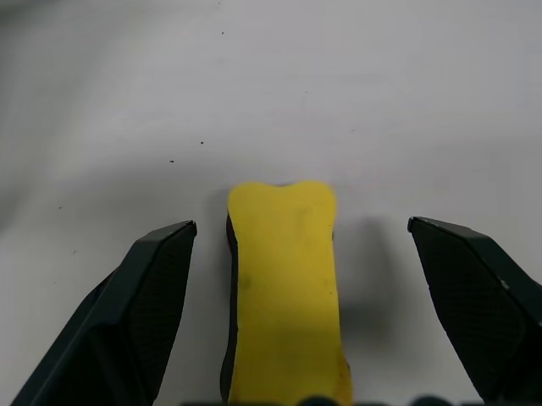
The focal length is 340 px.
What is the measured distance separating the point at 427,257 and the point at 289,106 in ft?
0.287

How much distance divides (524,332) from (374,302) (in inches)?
1.95

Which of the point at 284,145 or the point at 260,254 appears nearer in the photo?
the point at 260,254

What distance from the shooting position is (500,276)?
66 mm

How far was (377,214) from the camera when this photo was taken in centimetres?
12.3

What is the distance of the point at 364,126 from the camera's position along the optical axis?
143 mm

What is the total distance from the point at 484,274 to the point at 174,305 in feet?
0.228

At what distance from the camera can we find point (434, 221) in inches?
3.68

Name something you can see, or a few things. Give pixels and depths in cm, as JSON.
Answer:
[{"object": "eraser", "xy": [286, 288], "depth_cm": 9.3}]

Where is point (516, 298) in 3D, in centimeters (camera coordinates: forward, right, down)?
(6.2, 4.7, 1.8)

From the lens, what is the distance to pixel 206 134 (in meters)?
0.140

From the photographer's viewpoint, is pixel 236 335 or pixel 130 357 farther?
pixel 236 335

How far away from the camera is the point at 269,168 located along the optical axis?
0.133m

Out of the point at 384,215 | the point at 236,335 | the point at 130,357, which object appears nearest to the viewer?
the point at 130,357

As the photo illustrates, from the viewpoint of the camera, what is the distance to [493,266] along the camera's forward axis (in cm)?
6.8

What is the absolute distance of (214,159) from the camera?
135mm

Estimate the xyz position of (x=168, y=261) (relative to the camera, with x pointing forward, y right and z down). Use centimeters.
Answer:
(7.8, -2.3, 1.4)

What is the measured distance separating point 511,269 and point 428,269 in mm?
25
